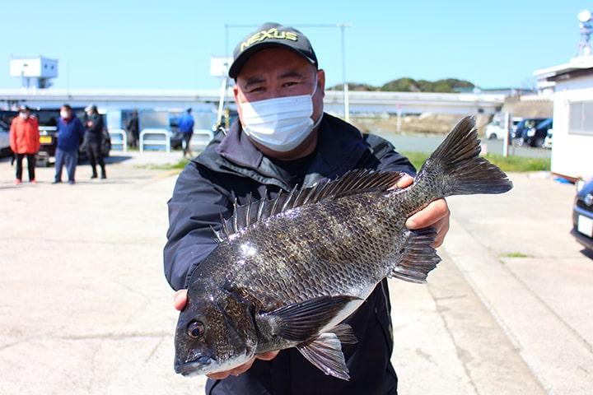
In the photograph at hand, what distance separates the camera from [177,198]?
219 centimetres

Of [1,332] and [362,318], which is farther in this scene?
[1,332]

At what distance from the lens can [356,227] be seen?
1.79m

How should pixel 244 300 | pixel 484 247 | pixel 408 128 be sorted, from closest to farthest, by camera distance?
pixel 244 300
pixel 484 247
pixel 408 128

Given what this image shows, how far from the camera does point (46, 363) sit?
3988 millimetres

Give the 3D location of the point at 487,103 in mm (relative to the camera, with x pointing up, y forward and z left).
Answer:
(10508, 58156, -21245)

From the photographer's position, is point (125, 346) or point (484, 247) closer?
point (125, 346)

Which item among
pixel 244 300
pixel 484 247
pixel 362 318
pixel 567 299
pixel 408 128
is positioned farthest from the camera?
pixel 408 128

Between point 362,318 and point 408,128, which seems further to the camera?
point 408,128

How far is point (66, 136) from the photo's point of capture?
527 inches

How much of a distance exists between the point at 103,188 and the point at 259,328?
12.1 m

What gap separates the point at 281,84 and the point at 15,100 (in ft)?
188

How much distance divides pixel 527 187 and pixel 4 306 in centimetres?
1223

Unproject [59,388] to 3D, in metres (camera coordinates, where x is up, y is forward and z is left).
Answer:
(-1.34, 3.68, 1.67)

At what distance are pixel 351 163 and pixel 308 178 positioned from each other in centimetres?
20

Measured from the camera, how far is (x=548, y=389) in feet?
11.8

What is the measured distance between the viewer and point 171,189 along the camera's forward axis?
39.8 feet

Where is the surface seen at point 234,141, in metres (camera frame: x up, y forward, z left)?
(0.25, 2.30, 0.27)

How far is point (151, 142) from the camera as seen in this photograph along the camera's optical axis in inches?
1001

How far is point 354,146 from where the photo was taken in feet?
7.35

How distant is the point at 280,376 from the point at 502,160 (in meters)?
18.4

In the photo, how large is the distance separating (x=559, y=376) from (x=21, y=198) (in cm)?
1063

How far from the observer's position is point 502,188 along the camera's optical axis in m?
1.87
